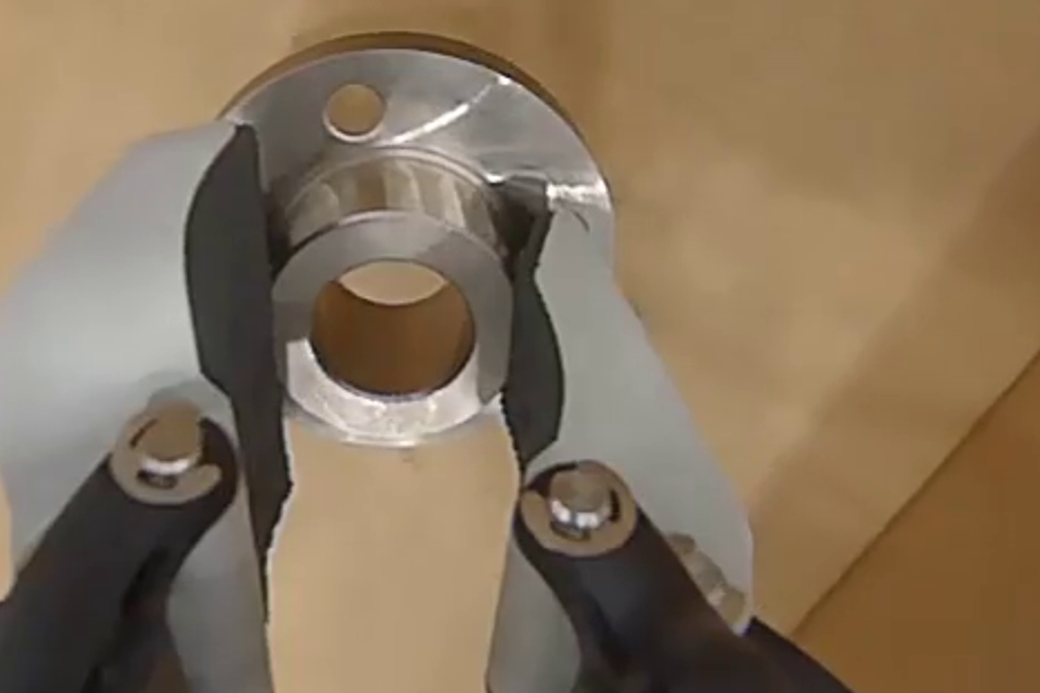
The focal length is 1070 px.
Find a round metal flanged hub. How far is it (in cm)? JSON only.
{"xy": [404, 157], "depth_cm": 12.8}
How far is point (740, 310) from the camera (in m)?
0.16
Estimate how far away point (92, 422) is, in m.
0.10
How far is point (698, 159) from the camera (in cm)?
15.3
